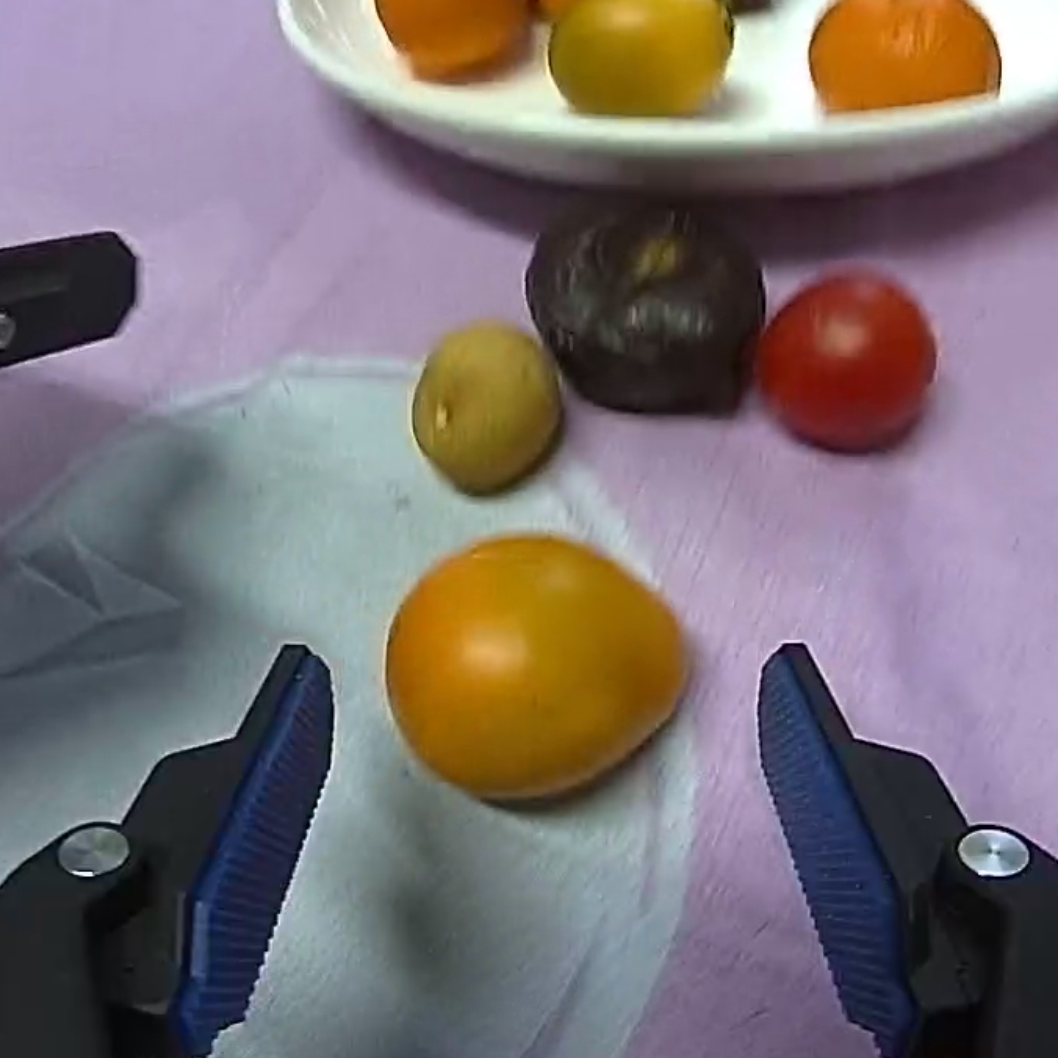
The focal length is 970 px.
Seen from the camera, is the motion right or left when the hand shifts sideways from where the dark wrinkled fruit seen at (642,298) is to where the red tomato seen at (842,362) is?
right

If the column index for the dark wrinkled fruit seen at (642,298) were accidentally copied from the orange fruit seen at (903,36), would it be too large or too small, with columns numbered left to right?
too large

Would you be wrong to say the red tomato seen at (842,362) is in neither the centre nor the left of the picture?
no

